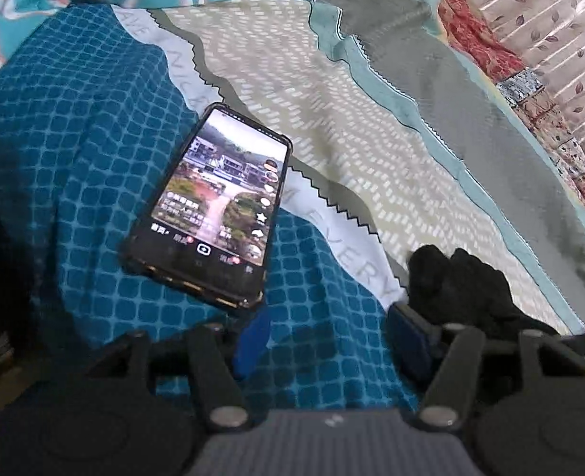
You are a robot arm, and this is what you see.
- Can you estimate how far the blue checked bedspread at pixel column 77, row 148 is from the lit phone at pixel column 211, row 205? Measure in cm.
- That's roughly 9 cm.
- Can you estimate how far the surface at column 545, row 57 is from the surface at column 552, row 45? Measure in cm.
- That's roughly 6 cm.
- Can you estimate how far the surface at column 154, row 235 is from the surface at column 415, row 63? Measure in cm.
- That's roughly 59 cm.
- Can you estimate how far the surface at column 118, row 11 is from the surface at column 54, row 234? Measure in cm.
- That's roughly 22 cm.
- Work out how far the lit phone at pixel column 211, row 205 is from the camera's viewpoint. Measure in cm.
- It's 19 cm away.
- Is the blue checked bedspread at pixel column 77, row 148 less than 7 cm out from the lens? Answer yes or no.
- no
